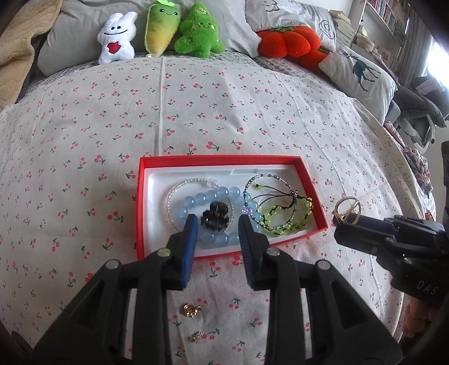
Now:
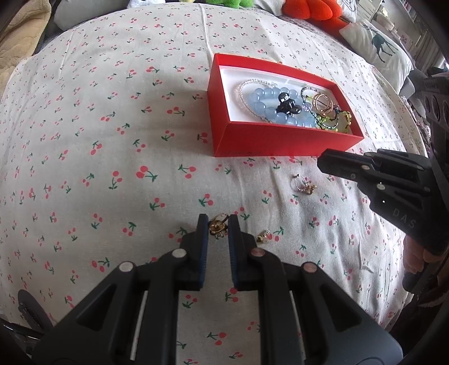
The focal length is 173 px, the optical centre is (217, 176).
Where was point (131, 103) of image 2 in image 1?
[80, 201]
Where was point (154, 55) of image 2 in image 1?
[105, 137]
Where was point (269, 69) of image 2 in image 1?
[210, 162]
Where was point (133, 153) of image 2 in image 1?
[81, 259]
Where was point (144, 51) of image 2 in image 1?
[98, 129]
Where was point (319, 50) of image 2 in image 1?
[293, 98]
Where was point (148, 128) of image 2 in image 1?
[92, 234]
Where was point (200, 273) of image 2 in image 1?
on the gripper
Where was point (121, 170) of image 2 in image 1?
[75, 272]
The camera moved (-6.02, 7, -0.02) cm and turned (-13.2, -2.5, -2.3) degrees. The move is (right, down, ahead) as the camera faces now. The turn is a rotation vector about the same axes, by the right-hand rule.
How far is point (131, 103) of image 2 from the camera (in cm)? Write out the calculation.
Same point in image 1: (80, 201)
Lens distortion: too large to triangulate
Estimated depth ≈ 16.8 cm
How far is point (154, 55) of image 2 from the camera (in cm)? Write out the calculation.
Same point in image 1: (105, 137)
Lens distortion: too large to triangulate
Estimated depth ≈ 20.3 cm
